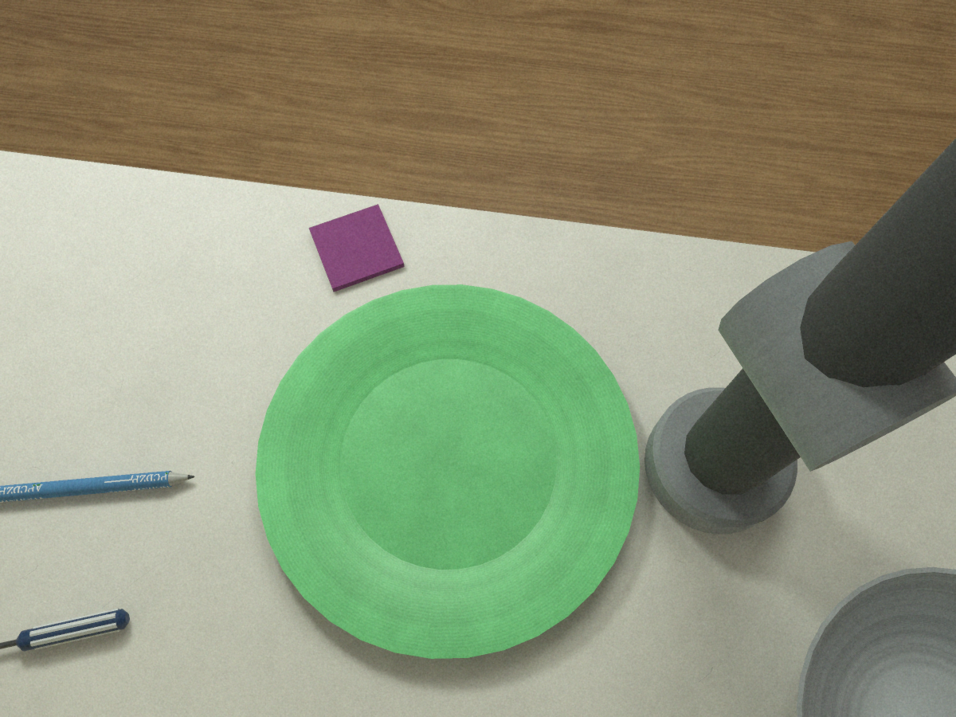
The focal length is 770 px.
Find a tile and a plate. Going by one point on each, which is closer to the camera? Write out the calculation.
Tile: at (356, 248), depth ≈ 60.5 cm
Plate: at (447, 471), depth ≈ 53.9 cm
Compare the depths: 53.9 < 60.5
Closer to the camera: plate
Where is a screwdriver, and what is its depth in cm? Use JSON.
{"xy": [70, 630], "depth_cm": 48.9}
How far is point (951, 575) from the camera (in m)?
0.475
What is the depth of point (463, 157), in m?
1.446
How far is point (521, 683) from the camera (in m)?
0.491
